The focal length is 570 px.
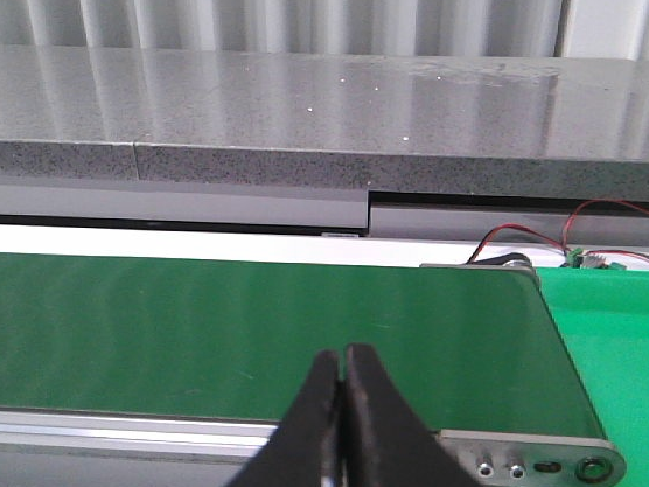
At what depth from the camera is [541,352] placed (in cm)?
31.0

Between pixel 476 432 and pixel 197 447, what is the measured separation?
0.421 ft

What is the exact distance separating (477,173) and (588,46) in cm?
65.5

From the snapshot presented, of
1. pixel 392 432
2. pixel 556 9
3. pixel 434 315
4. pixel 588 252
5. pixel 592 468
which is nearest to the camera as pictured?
pixel 392 432

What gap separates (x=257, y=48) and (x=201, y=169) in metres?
0.556

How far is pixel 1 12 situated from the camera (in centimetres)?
109.0

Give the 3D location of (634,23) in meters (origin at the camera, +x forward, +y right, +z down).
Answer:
(1.002, 0.546, -0.387)

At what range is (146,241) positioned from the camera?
589mm

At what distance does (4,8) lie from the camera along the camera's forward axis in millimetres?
1087

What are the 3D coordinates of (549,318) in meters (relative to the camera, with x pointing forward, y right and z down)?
(0.340, 0.133, 0.044)

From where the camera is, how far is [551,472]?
0.258 metres

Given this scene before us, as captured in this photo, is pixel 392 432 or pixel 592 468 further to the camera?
pixel 592 468

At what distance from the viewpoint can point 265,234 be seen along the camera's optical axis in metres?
0.608

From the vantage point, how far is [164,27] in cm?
104.6

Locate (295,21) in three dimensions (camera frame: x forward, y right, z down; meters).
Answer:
(1.028, -0.051, -0.396)

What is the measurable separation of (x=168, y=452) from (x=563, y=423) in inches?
7.23

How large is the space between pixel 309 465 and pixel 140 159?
53.5 cm

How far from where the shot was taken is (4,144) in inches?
22.54

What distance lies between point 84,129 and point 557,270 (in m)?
0.480

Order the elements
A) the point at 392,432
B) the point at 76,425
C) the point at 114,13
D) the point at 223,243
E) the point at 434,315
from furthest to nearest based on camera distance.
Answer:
the point at 114,13, the point at 223,243, the point at 434,315, the point at 76,425, the point at 392,432

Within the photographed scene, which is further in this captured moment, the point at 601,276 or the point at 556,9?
the point at 556,9

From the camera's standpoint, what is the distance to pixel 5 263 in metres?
0.402

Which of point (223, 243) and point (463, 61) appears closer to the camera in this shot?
point (223, 243)
